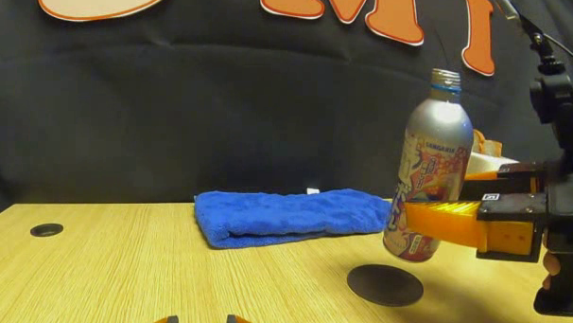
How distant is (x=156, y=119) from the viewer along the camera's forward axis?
1.561ft

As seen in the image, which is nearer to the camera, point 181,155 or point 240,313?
point 240,313

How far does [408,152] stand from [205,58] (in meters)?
0.372

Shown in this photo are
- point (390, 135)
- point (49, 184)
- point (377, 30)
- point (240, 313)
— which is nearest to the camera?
point (240, 313)

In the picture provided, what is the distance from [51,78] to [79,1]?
16.7 cm

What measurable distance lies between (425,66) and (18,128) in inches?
32.58

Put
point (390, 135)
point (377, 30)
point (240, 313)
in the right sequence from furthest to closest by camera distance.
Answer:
point (390, 135)
point (377, 30)
point (240, 313)

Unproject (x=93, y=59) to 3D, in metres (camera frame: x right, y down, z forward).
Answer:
(-0.301, -0.208, 0.403)

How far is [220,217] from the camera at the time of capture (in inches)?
16.13

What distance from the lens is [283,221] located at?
412mm

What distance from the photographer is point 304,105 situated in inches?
21.70

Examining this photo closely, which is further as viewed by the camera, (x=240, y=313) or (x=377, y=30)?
(x=377, y=30)

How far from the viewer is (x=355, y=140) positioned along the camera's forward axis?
1.995 ft

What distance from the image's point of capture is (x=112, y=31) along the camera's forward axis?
1.320ft

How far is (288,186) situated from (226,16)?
377 millimetres

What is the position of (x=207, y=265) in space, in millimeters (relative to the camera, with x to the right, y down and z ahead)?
(-89, 138, 325)

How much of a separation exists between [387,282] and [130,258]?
0.313m

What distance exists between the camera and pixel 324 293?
290 millimetres

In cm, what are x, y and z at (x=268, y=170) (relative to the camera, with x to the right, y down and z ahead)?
(-3.5, 2.0, 57.4)

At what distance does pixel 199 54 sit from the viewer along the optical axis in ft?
1.532

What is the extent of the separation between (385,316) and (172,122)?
45.0 centimetres

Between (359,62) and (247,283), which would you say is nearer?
(247,283)

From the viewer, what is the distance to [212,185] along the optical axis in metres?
0.551
